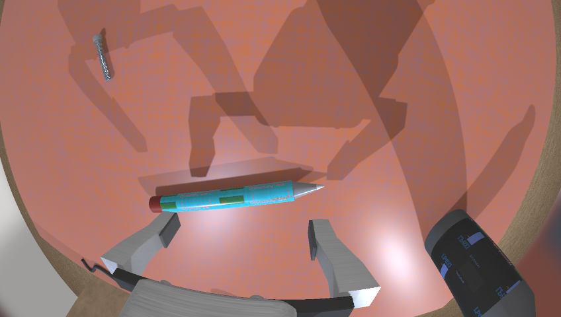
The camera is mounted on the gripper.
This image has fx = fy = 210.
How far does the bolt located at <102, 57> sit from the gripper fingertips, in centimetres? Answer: 15.2
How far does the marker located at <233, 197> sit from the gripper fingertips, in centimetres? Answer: 1.9
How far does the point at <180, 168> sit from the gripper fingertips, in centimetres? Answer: 5.8
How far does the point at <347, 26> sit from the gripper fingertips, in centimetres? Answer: 12.9
